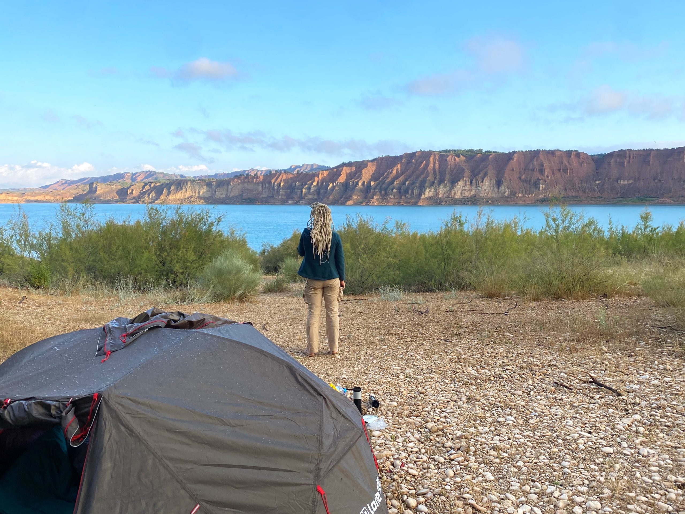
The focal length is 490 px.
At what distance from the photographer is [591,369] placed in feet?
18.8

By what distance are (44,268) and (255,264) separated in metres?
7.70

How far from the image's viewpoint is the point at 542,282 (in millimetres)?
10828

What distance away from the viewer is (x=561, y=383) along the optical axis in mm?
5320

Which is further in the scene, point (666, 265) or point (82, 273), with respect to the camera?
point (82, 273)

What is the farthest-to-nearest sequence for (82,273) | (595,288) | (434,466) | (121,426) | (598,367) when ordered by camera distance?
1. (82,273)
2. (595,288)
3. (598,367)
4. (434,466)
5. (121,426)

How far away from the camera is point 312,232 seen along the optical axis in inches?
247

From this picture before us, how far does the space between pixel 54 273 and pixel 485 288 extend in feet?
36.8

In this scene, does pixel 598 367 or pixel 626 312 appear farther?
pixel 626 312

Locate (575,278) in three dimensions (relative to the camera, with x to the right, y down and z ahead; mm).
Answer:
(4930, 444, 10461)

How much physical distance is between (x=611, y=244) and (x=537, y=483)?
14.8 m

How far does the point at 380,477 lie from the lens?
360 cm

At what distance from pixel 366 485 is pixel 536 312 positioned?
6.98 meters

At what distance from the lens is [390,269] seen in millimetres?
13992

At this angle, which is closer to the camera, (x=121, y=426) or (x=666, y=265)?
(x=121, y=426)

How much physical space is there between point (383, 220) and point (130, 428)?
1359cm

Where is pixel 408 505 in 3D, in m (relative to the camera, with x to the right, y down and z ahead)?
(0.43, 1.61, 3.21)

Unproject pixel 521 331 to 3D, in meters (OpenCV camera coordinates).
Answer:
(2.82, 1.16, 7.79)

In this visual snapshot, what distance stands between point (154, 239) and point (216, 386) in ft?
40.0

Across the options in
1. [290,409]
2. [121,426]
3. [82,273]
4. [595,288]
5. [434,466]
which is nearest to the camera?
[121,426]

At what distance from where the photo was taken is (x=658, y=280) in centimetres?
852

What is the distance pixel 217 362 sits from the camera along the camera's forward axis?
3098mm

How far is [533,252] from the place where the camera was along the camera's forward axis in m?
12.9
